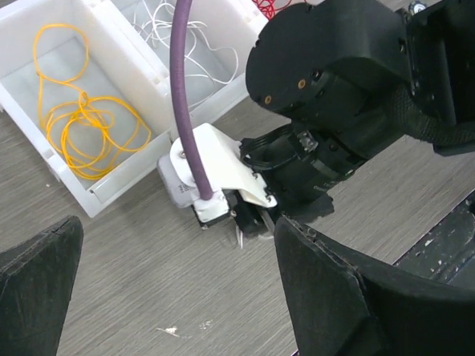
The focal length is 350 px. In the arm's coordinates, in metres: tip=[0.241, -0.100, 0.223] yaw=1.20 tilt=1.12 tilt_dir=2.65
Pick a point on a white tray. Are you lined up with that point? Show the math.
White tray: pixel (126, 181)
Spot straight below the gripper: (135, 244)
Error right in the picture ≈ -0.014 m
Error up in the picture ≈ 0.056 m
Picture right, in the arm's axes = (cos(yaw), sin(yaw)) = (cos(1.20), sin(1.20)) = (0.362, 0.932)
Picture up, in the arm's axes = (-sin(yaw), cos(yaw)) = (-0.932, 0.362)
Move = error right × picture right + error up × picture up = -0.014 × (0.362, 0.932) + 0.056 × (-0.932, 0.362) = (-0.057, 0.007) m
Goal = tip + move = (0.241, -0.100) + (-0.057, 0.007) = (0.184, -0.093) m
Length of the move = √((-0.057)² + 0.007²) = 0.057 m
Lined up (within 0.02 m)? 0.057 ≥ 0.02, so no
